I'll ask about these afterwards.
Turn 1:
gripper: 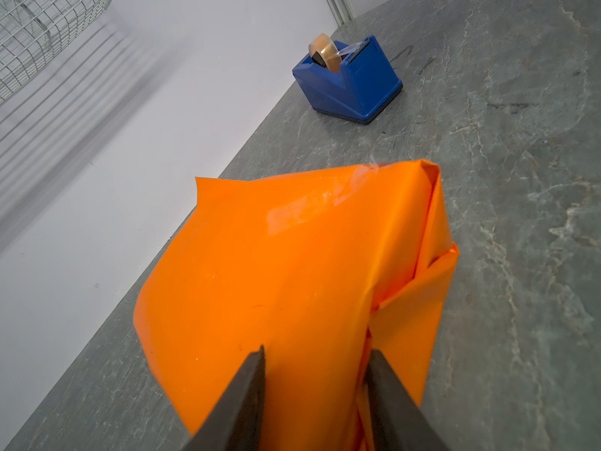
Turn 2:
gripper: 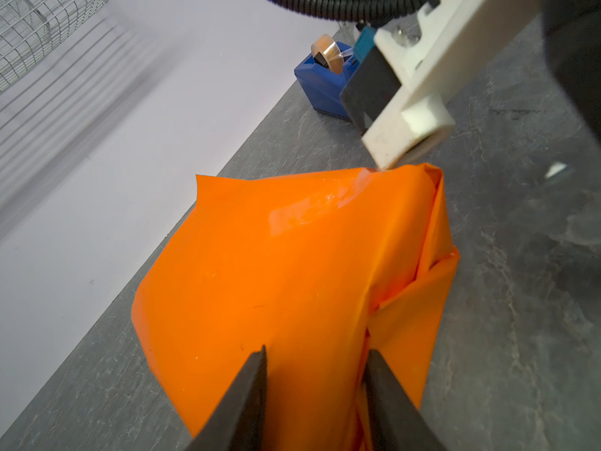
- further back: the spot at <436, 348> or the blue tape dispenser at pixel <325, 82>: The blue tape dispenser at pixel <325, 82>
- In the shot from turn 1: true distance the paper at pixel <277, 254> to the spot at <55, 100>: 485 mm
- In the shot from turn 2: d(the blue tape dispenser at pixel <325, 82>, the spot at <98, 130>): 380 mm
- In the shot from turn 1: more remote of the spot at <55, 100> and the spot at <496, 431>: The spot at <55, 100>
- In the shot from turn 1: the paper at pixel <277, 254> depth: 134 mm
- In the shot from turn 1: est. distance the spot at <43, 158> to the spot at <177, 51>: 273 mm
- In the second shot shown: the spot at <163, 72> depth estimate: 462 mm
